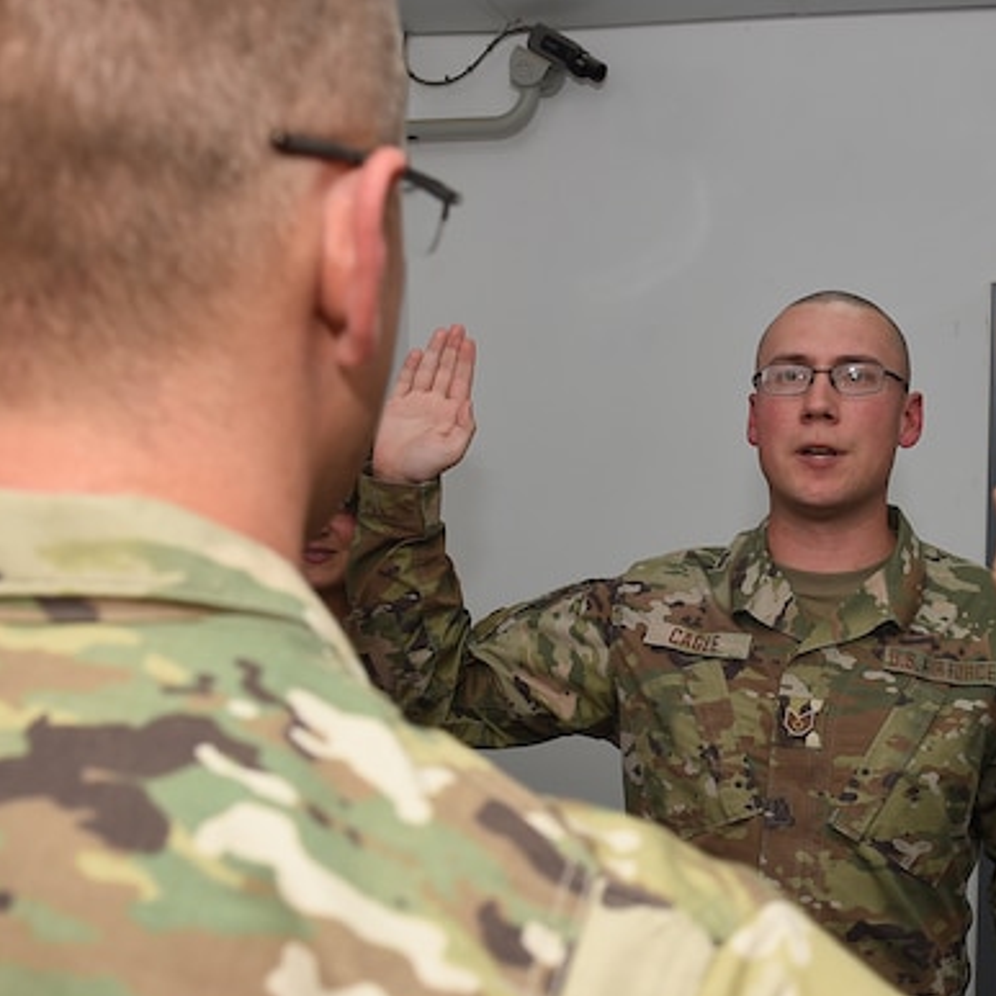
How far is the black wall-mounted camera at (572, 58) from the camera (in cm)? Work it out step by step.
Opposite edges: (529, 31), (606, 78)
Actual size ≈ 19.1 cm
Size in pixels = sqrt((606 - 529)^2 + (78 - 31)^2) = 90 px
Focal length ≈ 1470 px
Distance = focal length * actual size / size in pixels = 1470 * 19.1 / 90 = 312.0 cm
